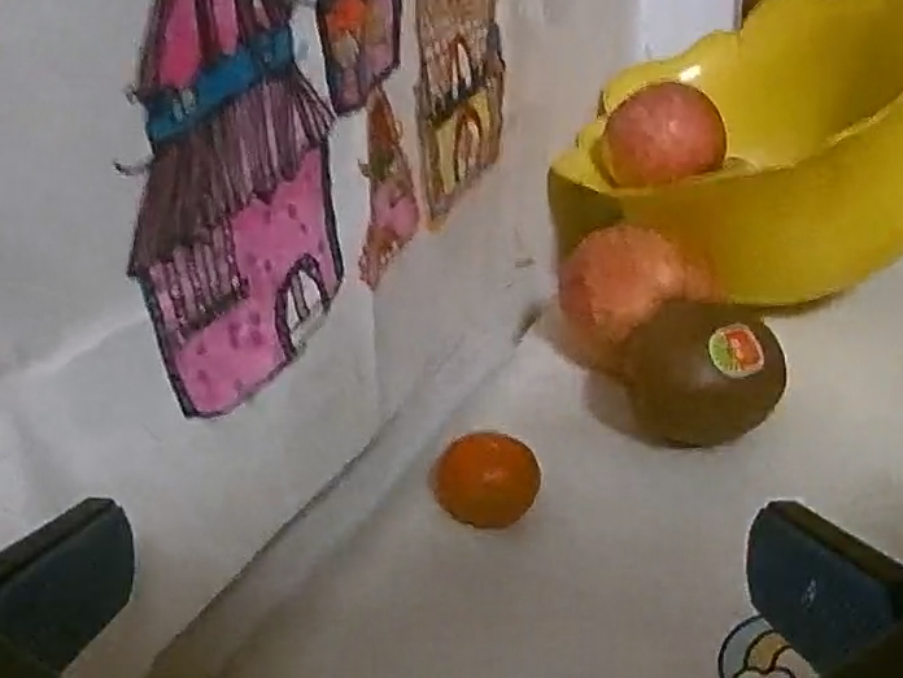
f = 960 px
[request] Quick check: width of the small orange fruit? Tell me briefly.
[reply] A grasp on the small orange fruit requires a jaw opening of about 3.5 cm.
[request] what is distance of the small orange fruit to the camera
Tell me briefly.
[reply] The small orange fruit appears at a camera distance of 30.5 cm.
